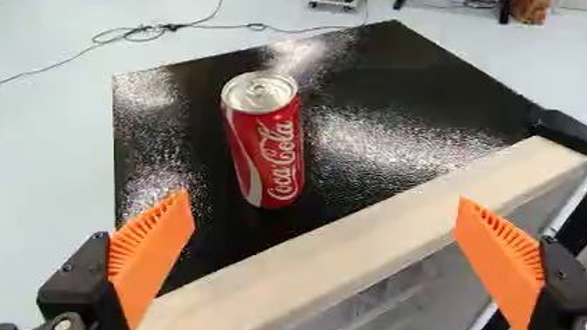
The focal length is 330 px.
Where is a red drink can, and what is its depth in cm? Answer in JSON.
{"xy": [265, 143], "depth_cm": 23.5}
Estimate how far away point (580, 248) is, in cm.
38.3
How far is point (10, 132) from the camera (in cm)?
158.7
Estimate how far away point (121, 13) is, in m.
2.792
